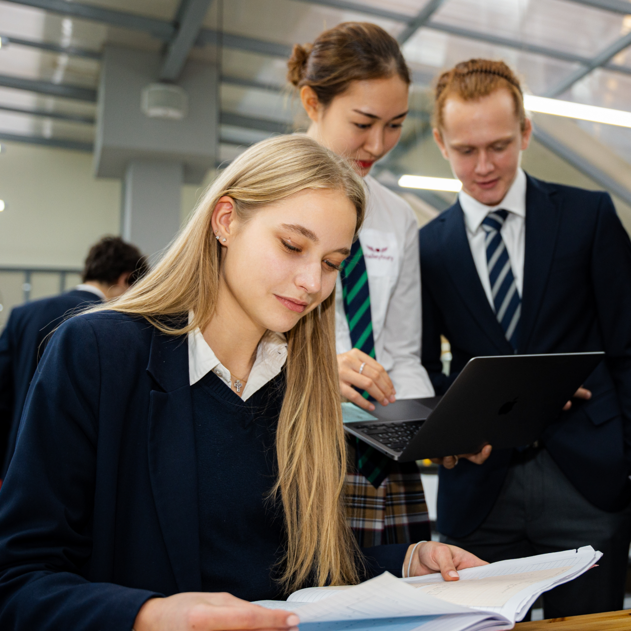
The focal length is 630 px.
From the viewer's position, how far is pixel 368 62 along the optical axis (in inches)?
64.2

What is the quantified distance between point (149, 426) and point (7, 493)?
0.70 ft

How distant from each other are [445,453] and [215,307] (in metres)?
0.53

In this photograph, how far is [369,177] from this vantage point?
187 centimetres

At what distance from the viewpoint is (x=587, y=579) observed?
1.62m

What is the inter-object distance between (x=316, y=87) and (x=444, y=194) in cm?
138

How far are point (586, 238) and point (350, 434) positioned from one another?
0.88 m

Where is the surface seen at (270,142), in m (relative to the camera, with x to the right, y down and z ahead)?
(-0.08, -0.32, 1.18)

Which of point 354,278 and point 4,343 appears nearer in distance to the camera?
point 354,278

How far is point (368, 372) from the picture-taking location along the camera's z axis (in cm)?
136

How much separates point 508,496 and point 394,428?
2.10ft

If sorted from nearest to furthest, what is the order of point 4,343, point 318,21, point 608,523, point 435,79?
point 608,523, point 435,79, point 4,343, point 318,21

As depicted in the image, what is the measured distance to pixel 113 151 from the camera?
5.68 metres

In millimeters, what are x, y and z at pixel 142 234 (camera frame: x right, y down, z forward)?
(-1636, -763, 6000)

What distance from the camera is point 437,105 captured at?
75.8 inches

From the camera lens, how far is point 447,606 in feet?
2.11

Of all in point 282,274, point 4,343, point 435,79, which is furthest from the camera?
point 4,343

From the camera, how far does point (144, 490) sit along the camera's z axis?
938mm

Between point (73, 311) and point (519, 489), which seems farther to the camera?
point (73, 311)

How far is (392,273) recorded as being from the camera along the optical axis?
173 cm

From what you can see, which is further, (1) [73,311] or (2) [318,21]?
(2) [318,21]

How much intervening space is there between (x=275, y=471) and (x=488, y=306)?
883mm

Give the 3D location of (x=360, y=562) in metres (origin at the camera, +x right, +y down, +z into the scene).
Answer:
(0.08, 0.45, 1.15)
